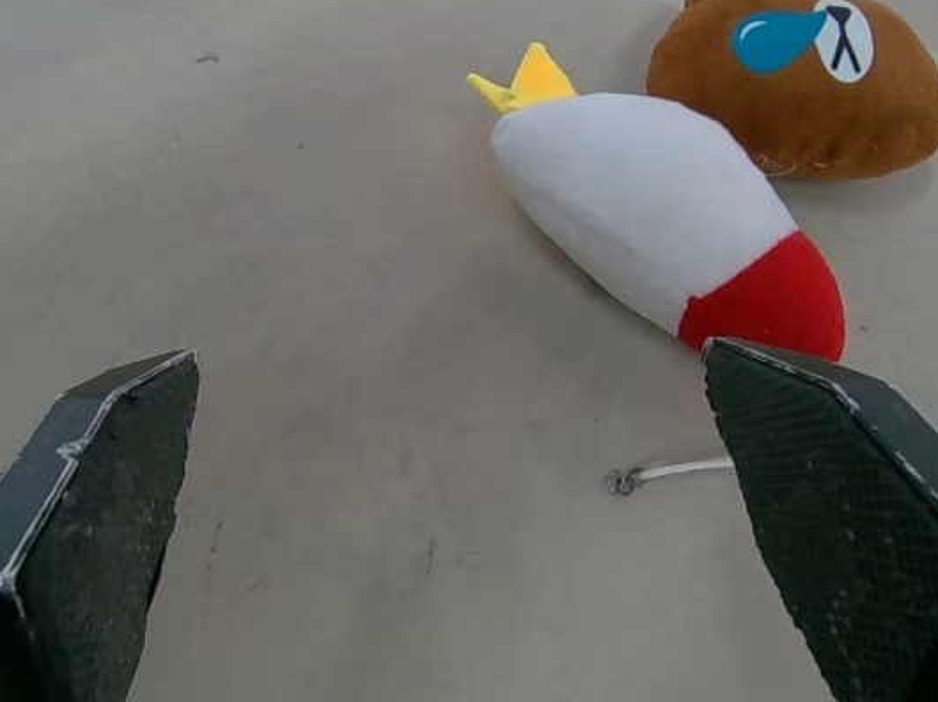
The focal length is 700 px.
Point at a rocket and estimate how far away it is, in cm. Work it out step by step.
Location: (651, 218)
Edges: (593, 279), (733, 140)
Size in pixels = √((733 − 593)² + (279 − 140)²) = 197 px
Real size ≈ 5.3 cm
Distance = focal length × real size / size in pixels = 700 × 5.3 / 197 = 18.8 cm
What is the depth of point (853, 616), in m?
0.070
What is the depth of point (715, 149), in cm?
18.6
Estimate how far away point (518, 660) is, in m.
0.155
